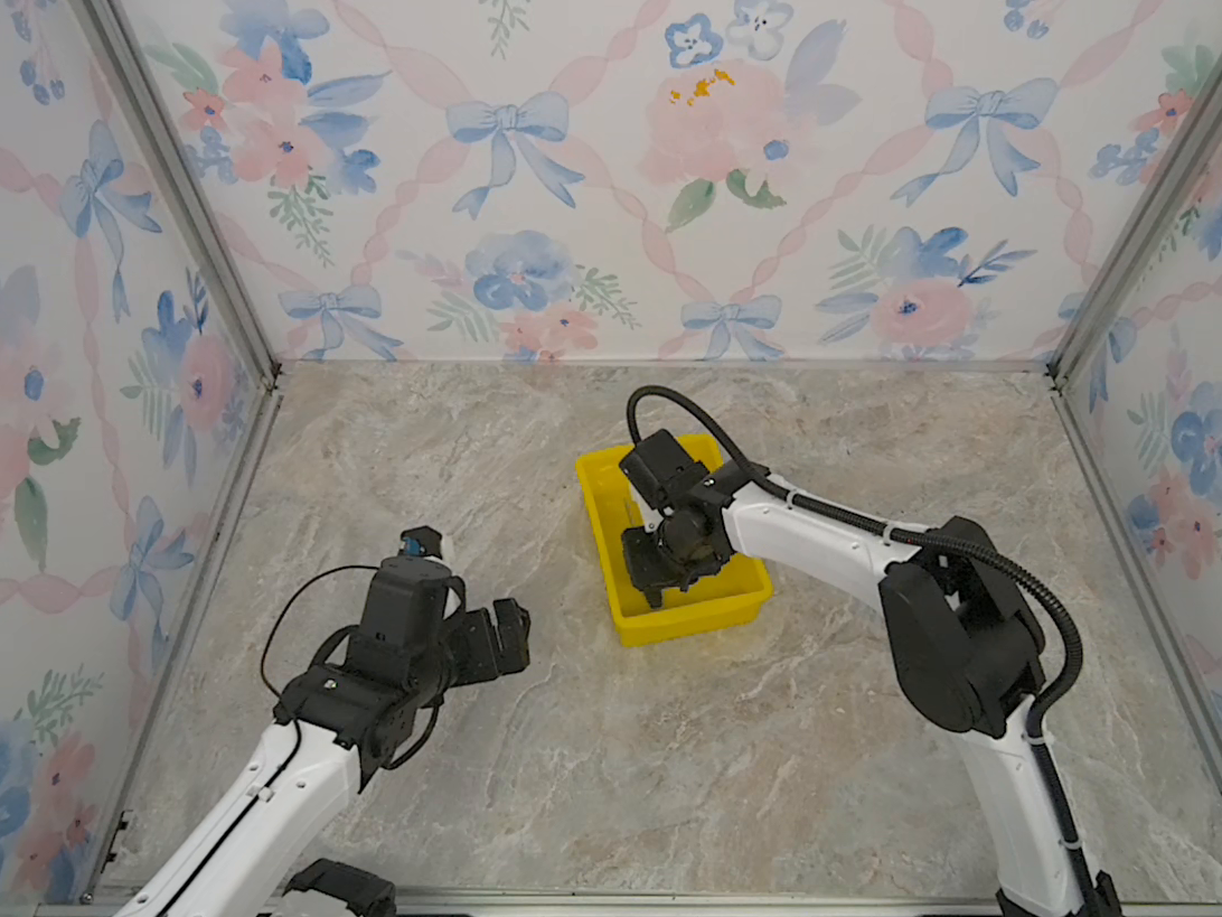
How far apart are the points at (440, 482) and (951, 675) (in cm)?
71.3
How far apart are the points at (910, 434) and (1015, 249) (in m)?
0.277
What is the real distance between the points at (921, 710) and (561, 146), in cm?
73.7
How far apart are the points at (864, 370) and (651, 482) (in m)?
0.542
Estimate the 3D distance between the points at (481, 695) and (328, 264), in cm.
61.1
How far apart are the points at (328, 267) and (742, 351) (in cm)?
59.8
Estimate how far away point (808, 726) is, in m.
0.897
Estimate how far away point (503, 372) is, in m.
1.225
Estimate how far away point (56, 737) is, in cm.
80.7
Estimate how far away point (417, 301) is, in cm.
117.7
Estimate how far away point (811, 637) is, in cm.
96.1
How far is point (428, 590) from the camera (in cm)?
64.6
